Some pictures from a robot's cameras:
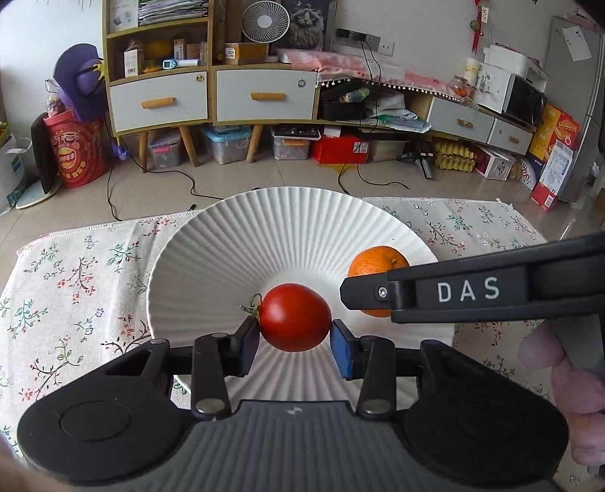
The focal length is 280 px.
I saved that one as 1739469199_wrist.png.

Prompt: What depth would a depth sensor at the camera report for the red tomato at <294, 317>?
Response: 13.5 centimetres.

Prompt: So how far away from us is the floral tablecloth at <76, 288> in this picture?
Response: 20.2 centimetres.

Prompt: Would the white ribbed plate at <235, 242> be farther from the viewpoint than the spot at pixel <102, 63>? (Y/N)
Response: N.

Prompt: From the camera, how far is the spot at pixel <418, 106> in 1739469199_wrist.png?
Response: 104.4 centimetres.

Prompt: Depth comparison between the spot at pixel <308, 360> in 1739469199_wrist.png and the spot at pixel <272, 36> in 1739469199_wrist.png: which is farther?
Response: The spot at pixel <272, 36> in 1739469199_wrist.png.

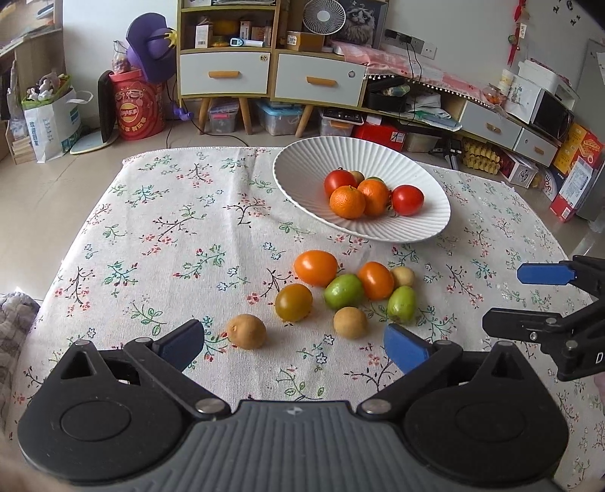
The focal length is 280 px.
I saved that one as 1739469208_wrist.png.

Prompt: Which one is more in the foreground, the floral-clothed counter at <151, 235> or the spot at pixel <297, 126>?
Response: The floral-clothed counter at <151, 235>.

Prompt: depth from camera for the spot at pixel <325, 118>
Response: 109.6 centimetres.

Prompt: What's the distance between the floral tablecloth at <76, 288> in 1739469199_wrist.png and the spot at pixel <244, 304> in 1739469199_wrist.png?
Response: 16.5 centimetres.

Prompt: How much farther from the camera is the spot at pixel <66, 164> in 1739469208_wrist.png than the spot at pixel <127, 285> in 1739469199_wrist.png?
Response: 72.8 centimetres.

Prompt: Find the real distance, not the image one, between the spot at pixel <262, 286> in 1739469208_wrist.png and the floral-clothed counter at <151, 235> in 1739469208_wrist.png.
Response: 13.1 centimetres.

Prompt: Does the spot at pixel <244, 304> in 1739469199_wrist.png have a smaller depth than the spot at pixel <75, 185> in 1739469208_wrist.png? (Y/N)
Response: Y.

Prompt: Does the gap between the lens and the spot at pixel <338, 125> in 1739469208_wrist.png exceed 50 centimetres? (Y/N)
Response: Y.

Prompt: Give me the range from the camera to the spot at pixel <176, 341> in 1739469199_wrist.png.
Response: 14.5 centimetres.

